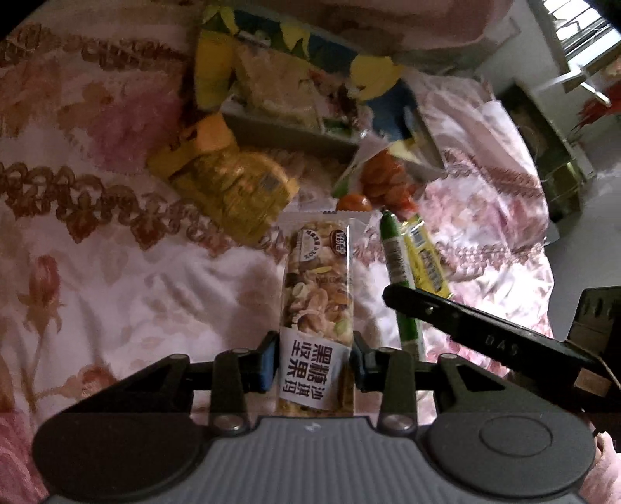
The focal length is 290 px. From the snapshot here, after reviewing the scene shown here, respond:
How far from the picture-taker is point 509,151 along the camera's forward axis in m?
0.490

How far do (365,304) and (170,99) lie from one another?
249mm

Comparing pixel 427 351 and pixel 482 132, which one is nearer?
pixel 427 351

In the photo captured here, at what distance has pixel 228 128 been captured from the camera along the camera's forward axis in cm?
18.9

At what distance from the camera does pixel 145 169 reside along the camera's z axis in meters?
0.173

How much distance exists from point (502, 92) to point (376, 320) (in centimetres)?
117.3

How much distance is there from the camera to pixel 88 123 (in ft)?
0.485

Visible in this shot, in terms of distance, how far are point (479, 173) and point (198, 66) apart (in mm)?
502

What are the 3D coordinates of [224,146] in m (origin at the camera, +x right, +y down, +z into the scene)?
(-0.064, -0.088, 0.187)

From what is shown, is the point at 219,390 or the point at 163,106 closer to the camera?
the point at 219,390

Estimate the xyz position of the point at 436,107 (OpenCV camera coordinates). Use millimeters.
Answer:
(247, -326, 476)

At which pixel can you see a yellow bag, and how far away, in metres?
(232,190), 0.197 metres

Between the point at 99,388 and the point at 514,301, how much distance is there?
64.3 centimetres

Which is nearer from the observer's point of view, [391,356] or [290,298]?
[391,356]

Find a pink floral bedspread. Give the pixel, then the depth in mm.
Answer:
[97, 271], 137 mm

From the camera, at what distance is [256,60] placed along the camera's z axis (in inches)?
8.95

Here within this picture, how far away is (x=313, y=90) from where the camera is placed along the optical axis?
317 mm

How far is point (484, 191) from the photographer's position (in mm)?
451

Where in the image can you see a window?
[574, 58]

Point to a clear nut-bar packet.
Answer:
(318, 294)

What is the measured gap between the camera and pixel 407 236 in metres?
0.307
